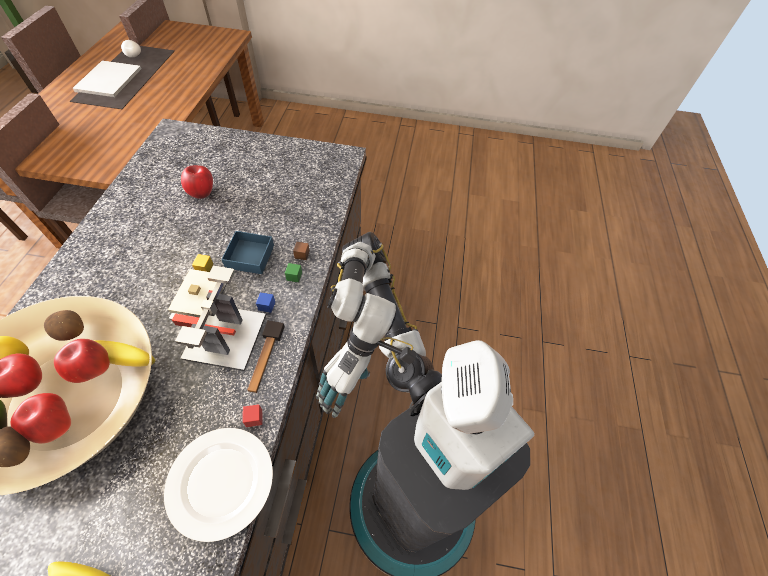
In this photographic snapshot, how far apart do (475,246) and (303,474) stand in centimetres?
186.4

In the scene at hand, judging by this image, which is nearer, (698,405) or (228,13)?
(698,405)

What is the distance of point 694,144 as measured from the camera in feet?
12.405

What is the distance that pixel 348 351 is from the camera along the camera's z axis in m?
0.887

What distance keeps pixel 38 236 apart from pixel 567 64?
4.015m

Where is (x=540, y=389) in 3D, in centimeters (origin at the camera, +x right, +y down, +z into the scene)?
(89.1, 57.8, 241.3)

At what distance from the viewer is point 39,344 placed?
1.403m

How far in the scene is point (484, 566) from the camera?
192.2 centimetres

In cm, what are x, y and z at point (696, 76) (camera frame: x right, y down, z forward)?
(233.5, -158.1, 316.6)

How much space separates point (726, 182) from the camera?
11.501ft

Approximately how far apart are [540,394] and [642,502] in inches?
26.63

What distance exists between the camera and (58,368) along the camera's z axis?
1.200 meters

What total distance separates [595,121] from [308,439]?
11.215 ft

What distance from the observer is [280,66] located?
11.996 feet

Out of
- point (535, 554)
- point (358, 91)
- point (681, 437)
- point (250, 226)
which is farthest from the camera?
point (358, 91)

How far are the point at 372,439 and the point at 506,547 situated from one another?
793mm

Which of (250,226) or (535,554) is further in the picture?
(535,554)

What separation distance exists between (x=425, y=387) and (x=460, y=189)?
2.614 meters

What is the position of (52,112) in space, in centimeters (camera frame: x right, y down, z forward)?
(-192.8, -102.1, 246.4)

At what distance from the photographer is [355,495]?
6.131 feet

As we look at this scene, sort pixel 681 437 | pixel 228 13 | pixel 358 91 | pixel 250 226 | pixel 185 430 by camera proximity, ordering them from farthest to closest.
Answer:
pixel 358 91 → pixel 228 13 → pixel 681 437 → pixel 250 226 → pixel 185 430

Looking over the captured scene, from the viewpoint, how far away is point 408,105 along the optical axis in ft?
12.303

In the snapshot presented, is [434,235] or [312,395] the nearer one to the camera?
[312,395]
